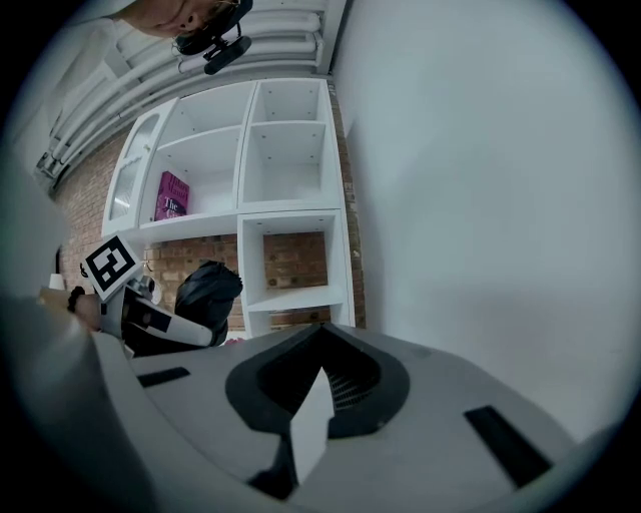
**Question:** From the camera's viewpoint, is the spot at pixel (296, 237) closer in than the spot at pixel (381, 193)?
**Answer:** no

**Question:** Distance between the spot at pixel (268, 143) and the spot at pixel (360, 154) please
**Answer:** 444 mm

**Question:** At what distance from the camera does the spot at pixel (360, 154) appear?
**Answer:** 686 mm

